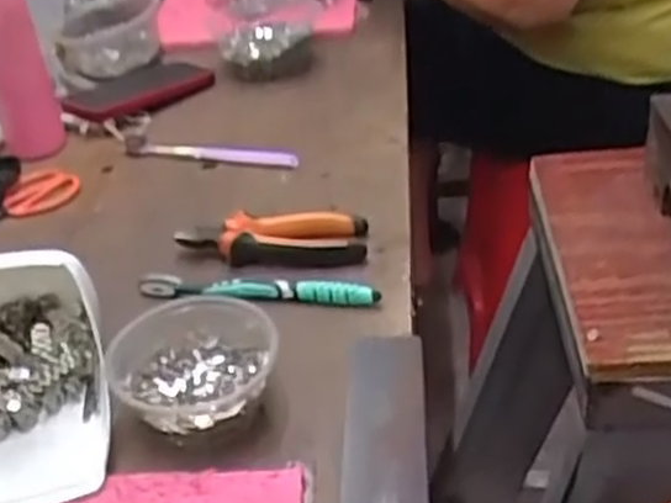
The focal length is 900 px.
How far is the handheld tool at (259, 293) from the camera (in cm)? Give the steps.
Edge pixels: (139, 284), (380, 295)
Physical span across the view ≈ 18.1 cm
Span in the image = √((380 - 139)² + (295 - 284)²) = 241 px
Distance from the camera = focal length · physical span / span in the image = 900 · 18.1 / 241 = 67.6 cm
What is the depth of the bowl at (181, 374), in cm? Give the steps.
Edge pixels: (105, 357), (277, 357)
Physical span across the view ≈ 11.0 cm
Span in the image = 277 - 105 = 172 px
Distance from the camera = focal length · physical span / span in the image = 900 · 11.0 / 172 = 57.6 cm
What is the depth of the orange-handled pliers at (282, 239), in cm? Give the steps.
Edge pixels: (173, 237), (366, 237)
Physical span across the view ≈ 15.4 cm
Span in the image = 366 - 173 = 193 px
Distance from the camera = focal length · physical span / span in the image = 900 · 15.4 / 193 = 71.8 cm
